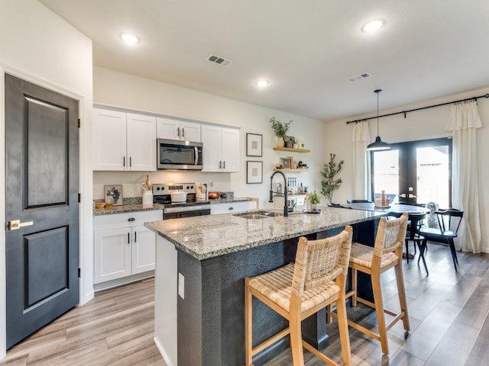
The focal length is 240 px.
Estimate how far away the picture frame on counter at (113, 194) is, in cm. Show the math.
Endpoints: (113, 184), (113, 205)
Actual size ≈ 30.5 cm
Size in the image = 205 - 184 = 21 px
Distance = focal length · actual size / size in the image = 240 · 30.5 / 21 = 348.6 cm
